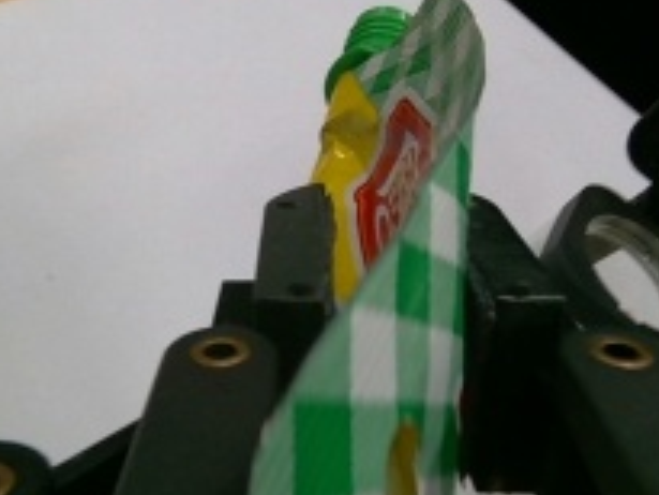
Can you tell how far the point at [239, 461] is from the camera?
about 6.2 centimeters
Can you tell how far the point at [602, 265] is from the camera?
about 30.3 centimeters
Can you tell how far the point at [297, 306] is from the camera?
about 8.4 centimeters
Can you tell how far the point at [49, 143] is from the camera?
about 29.6 centimeters
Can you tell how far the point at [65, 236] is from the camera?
about 27.5 centimeters
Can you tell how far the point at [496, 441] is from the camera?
about 8.6 centimeters
